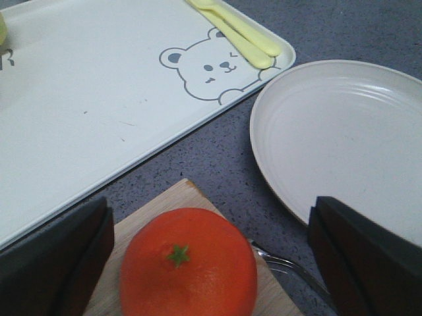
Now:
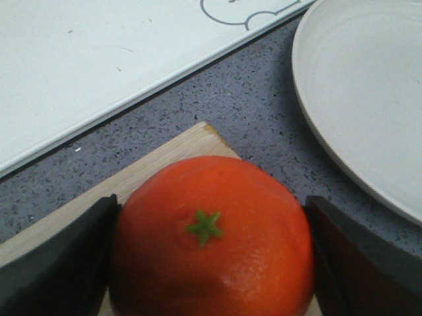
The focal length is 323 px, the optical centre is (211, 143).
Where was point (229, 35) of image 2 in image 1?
[206, 109]
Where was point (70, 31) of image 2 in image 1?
[85, 112]
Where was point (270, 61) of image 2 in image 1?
[238, 127]
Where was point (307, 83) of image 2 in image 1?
[264, 145]
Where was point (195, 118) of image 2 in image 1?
[181, 174]
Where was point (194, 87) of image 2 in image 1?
[180, 150]
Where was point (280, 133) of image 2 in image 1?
[246, 183]
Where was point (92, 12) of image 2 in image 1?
[101, 96]
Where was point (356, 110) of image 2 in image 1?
[303, 163]
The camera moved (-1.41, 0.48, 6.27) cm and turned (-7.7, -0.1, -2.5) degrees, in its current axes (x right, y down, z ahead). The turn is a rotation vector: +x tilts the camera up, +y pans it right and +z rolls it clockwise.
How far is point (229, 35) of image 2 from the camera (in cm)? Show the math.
Same point in image 1: (206, 109)
Lens distortion: small
Without the rotation = (206, 109) rotated by (7.7, 0.1, 2.5) degrees = (209, 64)
Disparity in y = 64 - 35 = 29 px
Pixels from centre = 64 - 143 = -79 px
Depth = (focal length * move down - pixels from centre * move ahead) / disparity = (323 * 0.48 - (-79) * 6.27) / 29 = (155.04 - (-495.33)) / 29 = 650.37 / 29 = 22.4 cm
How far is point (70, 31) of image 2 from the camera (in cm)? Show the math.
Same point in image 1: (85, 112)
Lens distortion: small
Without the rotation = (85, 112) rotated by (7.7, 0.1, 2.5) degrees = (85, 62)
Disparity in y = 62 - 31 = 31 px
Pixels from centre = 62 - 143 = -81 px
Depth = (focal length * move down - pixels from centre * move ahead) / disparity = (323 * 0.48 - (-81) * 6.27) / 31 = (155.04 - (-507.87)) / 31 = 662.91 / 31 = 21.4 cm
